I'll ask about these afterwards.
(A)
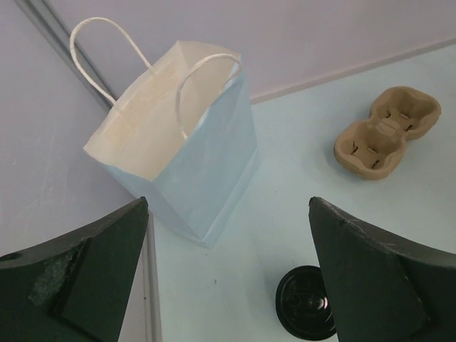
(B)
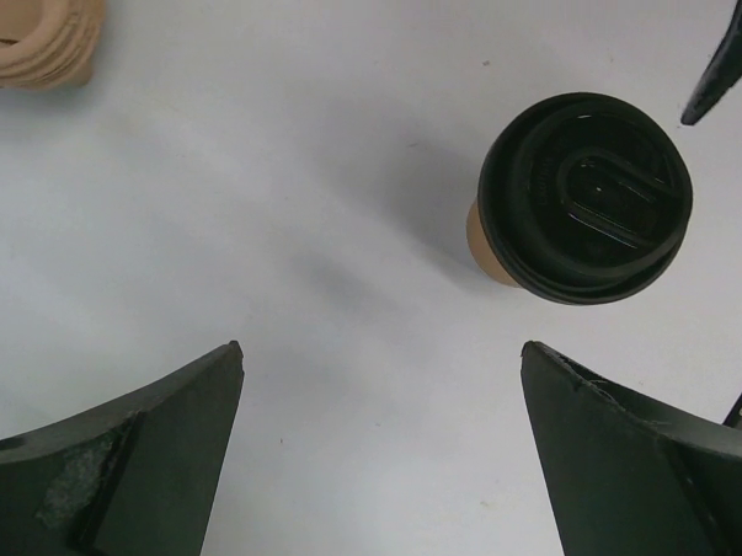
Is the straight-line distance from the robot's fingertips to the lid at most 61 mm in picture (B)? No.
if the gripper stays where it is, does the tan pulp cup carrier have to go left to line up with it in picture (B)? No.
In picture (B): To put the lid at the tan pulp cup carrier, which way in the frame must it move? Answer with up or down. Up.
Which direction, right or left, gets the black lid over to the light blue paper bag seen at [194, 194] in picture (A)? Left.
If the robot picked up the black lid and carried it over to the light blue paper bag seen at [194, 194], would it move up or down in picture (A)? Up.
